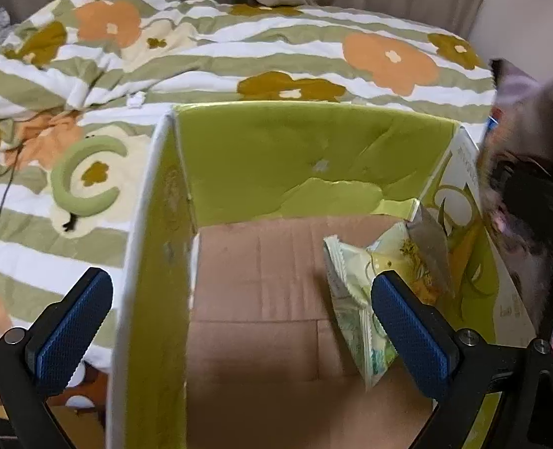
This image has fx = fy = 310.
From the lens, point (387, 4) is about 100.6 cm away.
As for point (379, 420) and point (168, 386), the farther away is point (379, 420).
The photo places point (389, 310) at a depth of 10.1 cm.
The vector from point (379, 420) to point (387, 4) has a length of 140.3 cm.
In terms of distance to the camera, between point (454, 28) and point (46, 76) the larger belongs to point (454, 28).
